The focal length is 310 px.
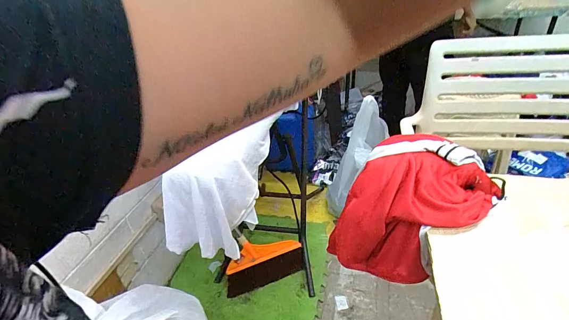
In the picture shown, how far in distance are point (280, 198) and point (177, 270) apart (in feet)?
1.710

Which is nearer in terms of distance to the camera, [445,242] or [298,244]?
[445,242]

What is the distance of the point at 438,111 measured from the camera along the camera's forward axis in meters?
0.831

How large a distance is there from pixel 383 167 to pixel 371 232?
121 millimetres

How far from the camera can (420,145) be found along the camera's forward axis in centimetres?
54.5

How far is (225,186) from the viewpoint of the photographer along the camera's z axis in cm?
71.4

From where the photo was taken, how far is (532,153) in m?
1.425

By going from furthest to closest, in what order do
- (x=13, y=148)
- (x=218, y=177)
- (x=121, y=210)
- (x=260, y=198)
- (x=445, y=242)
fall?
(x=260, y=198), (x=121, y=210), (x=218, y=177), (x=445, y=242), (x=13, y=148)

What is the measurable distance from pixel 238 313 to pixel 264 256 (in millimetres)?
208

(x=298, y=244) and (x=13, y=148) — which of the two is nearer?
(x=13, y=148)

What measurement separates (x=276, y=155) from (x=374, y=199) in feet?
2.042

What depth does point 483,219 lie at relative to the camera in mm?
492

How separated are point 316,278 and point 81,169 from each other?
3.731ft

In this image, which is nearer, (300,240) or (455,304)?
(455,304)

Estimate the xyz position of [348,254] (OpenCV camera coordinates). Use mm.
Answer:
(126, 186, 616)

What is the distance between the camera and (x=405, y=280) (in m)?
0.532

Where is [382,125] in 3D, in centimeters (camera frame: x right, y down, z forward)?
(42.2, -14.7, 134.4)

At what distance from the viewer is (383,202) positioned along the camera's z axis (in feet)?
1.798

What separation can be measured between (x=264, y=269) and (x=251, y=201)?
0.529 metres

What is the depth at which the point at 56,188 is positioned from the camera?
14.4 centimetres

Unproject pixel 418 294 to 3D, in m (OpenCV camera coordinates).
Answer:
(0.466, 0.468, 1.086)

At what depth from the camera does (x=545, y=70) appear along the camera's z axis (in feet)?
2.569

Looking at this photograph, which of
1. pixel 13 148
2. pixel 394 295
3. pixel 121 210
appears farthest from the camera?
pixel 394 295
